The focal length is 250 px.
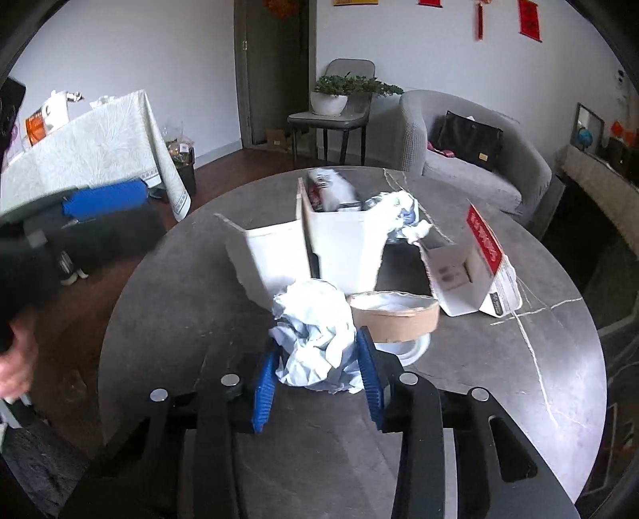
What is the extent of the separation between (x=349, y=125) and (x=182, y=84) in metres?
1.44

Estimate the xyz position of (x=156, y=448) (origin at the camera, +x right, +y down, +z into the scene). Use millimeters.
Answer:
(-44, 48, 41)

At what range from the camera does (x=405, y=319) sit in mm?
122

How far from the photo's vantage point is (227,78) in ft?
5.25

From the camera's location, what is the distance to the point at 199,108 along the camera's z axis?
1556 millimetres

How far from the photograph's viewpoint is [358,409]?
0.11m

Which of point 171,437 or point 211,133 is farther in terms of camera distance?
point 211,133

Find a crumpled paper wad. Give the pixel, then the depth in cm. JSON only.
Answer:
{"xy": [315, 339], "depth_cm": 9.8}

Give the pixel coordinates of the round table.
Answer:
[539,359]

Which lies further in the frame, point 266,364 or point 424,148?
point 424,148

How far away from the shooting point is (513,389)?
10.9cm

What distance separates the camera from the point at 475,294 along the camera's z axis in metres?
0.16

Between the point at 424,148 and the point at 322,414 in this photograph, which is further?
the point at 424,148

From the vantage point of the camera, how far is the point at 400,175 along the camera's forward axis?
1.093ft

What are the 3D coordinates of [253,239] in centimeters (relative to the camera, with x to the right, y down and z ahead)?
(-2.9, -1.3, 10.5)

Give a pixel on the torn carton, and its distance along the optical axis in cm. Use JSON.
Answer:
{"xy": [475, 267], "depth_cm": 16.3}

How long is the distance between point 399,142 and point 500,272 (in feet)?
2.86

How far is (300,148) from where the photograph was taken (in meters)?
2.02

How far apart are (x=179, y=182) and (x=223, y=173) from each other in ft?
4.03

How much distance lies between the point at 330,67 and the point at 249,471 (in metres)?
1.85
